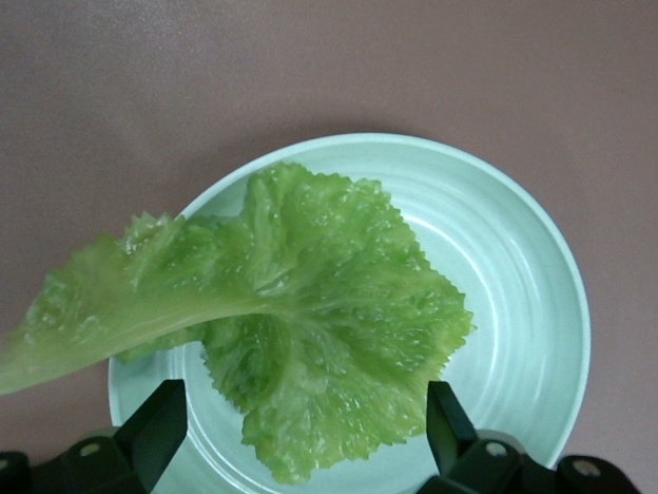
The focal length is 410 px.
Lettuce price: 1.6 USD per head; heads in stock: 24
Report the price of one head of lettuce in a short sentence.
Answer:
One head of lettuce costs 1.6 USD.
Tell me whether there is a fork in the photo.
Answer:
No, there isn't.
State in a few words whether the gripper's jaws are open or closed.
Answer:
Open.
Straight-line distance, the spot at (580,460) to the smooth mint green plate at pixel (519,276) (inches)?
Answer:
My estimate is 3.6 in.
Of the two, the smooth mint green plate at pixel (519,276) and the spot at (286,316), which is closest to the camera?
Answer:
The spot at (286,316) is in front.
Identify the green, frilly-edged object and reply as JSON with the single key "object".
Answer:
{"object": "lettuce leaf"}
